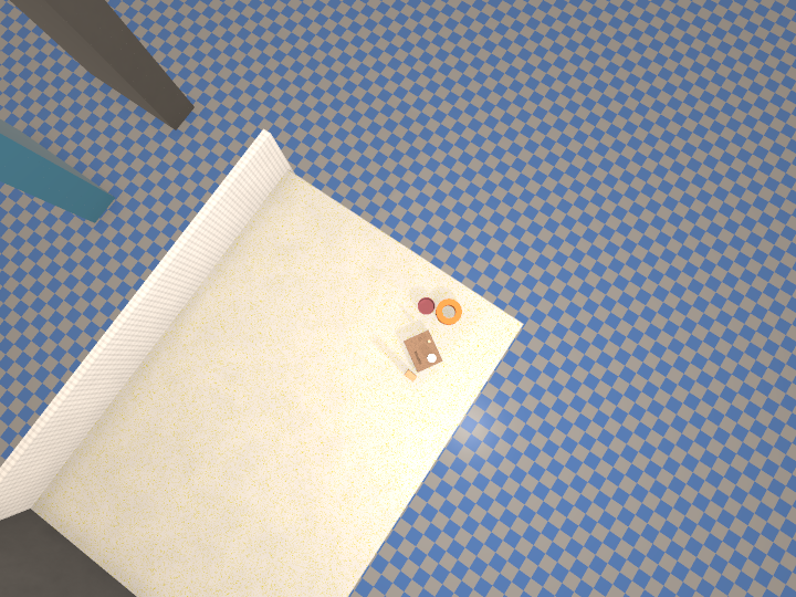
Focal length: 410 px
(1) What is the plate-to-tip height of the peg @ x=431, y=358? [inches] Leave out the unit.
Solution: 0.7
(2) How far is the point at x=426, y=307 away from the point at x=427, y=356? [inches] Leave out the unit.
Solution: 4.6
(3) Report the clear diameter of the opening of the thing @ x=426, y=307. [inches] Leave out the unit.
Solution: 1.5
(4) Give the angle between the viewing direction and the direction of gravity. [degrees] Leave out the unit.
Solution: 9
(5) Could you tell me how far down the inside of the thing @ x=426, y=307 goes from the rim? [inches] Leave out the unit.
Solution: 0.6
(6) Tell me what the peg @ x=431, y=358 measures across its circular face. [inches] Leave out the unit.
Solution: 0.8
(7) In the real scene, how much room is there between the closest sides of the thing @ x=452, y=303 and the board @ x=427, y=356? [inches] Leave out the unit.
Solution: 1.4
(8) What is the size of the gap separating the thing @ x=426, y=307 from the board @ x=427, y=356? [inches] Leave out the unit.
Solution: 1.4
